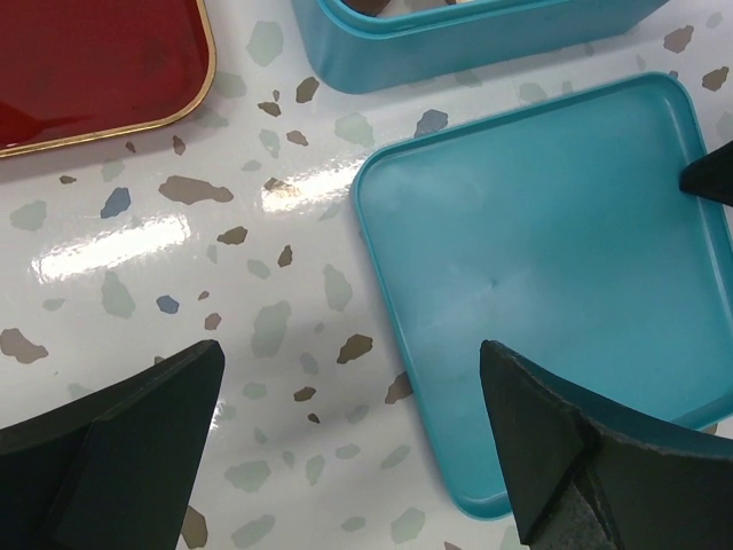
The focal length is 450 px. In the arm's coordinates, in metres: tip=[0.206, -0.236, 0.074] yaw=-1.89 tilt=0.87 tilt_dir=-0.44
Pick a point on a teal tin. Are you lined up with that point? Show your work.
Teal tin: at (362, 54)
Spot straight below the gripper: (334, 332)
Error right in the image ~ 0.006 m
Error up in the image ~ 0.112 m
Image right, in the arm's axes = (cos(yaw), sin(yaw)) = (cos(-1.89), sin(-1.89)) = (-0.314, -0.949)
Image up, in the arm's axes = (-sin(yaw), cos(yaw)) = (0.949, -0.314)
Move = error right * image right + error up * image up = 0.006 * (-0.314, -0.949) + 0.112 * (0.949, -0.314) = (0.104, -0.041) m
Target = tip + move = (0.206, -0.236) + (0.104, -0.041) = (0.310, -0.277) m
Distance to move = sqrt(0.104**2 + (-0.041)**2) = 0.112 m
Lined up (within 0.02 m)? 0.112 >= 0.02, so no
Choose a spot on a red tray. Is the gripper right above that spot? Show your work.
Red tray: at (93, 69)
Spot straight below the gripper: (334, 332)
Error right in the image ~ -0.105 m
Error up in the image ~ 0.114 m
Image right, in the arm's axes = (cos(yaw), sin(yaw)) = (cos(-1.89), sin(-1.89)) = (-0.314, -0.949)
Image up, in the arm's axes = (-sin(yaw), cos(yaw)) = (0.949, -0.314)
Move = error right * image right + error up * image up = -0.105 * (-0.314, -0.949) + 0.114 * (0.949, -0.314) = (0.141, 0.064) m
Target = tip + move = (0.206, -0.236) + (0.141, 0.064) = (0.347, -0.172) m
Distance to move = sqrt(0.141**2 + 0.064**2) = 0.155 m
Lined up (within 0.02 m)? 0.155 >= 0.02, so no
